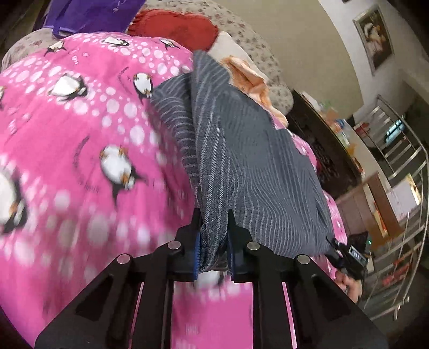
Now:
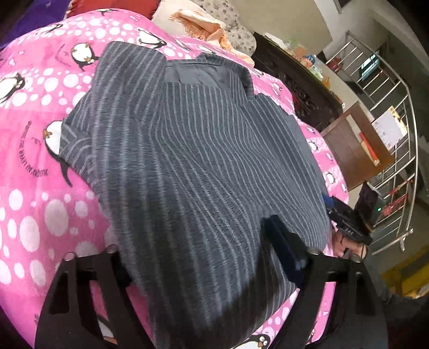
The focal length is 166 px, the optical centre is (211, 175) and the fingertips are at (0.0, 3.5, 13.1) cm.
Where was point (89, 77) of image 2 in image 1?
[146, 113]
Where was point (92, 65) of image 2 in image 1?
[149, 101]
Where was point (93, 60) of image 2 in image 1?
[152, 94]
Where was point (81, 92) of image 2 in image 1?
[138, 125]
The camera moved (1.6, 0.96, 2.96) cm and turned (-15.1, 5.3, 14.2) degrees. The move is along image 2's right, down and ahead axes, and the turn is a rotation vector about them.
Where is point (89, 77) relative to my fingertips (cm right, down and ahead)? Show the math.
Same point in image 1: (146, 113)
Lens distortion: too large to triangulate
Depth ≈ 12.1 cm
Right of the camera ≈ -13.6 cm
Down from the camera ≈ -10.8 cm
From the fingertips = (right, down, depth) - fingertips = (-13.6, -10.8, 12.1) - (0.0, 3.5, 13.1) = (-13.6, -14.3, -1.0) cm
Is that point where the fingertips would close? no
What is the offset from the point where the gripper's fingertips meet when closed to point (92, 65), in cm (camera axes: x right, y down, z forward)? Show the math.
Same point in image 1: (149, 101)
Lens distortion: too large to triangulate
Depth ≈ 12.7 cm
Right of the camera ≈ -14.6 cm
Down from the camera ≈ -13.3 cm
From the fingertips = (right, down, depth) - fingertips = (-14.6, -13.3, 12.7) - (0.0, 3.5, 13.1) = (-14.6, -16.8, -0.4) cm
Is that point where the fingertips would close? no
